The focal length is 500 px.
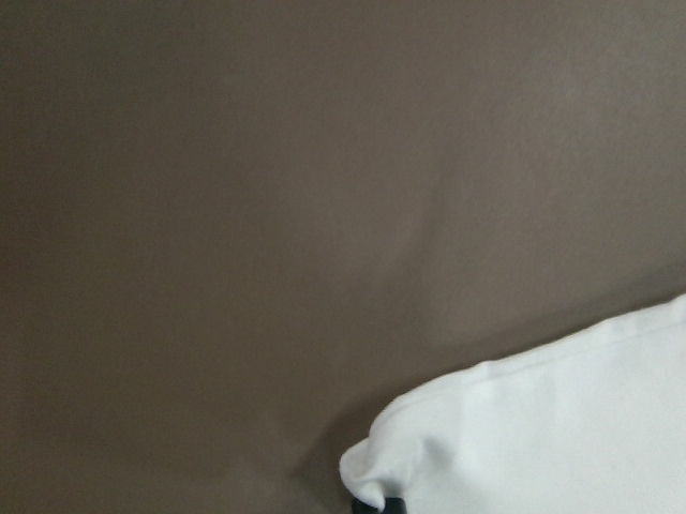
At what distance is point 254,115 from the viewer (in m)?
0.169

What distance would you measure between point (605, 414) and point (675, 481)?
0.040 meters

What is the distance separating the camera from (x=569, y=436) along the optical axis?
0.182m

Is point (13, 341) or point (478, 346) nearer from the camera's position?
point (13, 341)

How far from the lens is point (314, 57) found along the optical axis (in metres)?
0.173

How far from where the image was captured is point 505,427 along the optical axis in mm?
177

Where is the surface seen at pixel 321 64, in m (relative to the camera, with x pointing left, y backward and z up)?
(0.008, -0.173, 0.068)

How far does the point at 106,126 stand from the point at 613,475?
217 mm

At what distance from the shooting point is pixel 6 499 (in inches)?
5.88

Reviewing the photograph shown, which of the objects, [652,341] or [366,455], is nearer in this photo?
[366,455]

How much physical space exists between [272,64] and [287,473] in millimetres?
138

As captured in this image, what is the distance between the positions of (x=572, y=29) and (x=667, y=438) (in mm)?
161

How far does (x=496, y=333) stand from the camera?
0.182 m

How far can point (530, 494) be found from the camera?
0.178 m

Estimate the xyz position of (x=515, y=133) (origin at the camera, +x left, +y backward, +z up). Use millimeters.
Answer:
(-64, -187, 48)

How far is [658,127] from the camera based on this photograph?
20.0 centimetres

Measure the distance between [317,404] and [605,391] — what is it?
108 mm

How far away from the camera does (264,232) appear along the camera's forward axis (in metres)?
0.167

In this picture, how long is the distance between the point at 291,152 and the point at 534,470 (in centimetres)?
14.2

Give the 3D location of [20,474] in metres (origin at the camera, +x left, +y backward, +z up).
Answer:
(0.098, -0.150, -0.065)
